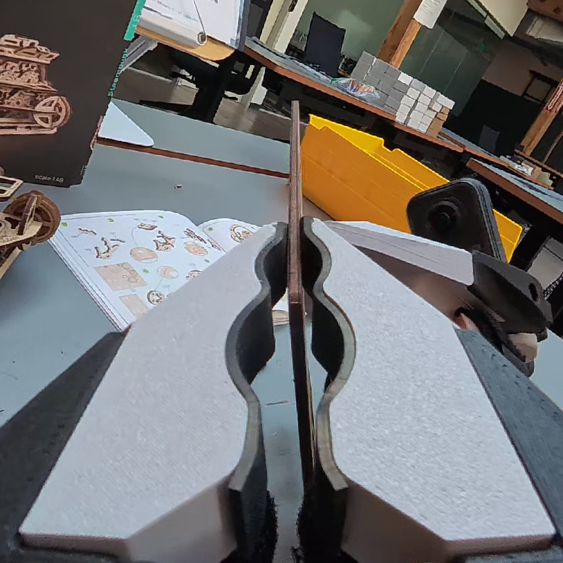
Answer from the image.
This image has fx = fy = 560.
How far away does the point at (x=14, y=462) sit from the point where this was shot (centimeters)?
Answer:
7.5 centimeters.
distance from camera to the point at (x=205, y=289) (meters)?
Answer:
0.107 meters.
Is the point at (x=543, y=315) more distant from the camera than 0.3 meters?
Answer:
No.
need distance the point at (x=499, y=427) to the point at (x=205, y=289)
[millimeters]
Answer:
57 millimeters.
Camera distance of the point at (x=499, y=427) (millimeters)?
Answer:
77 millimeters.
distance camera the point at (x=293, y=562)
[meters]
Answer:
0.253 meters.
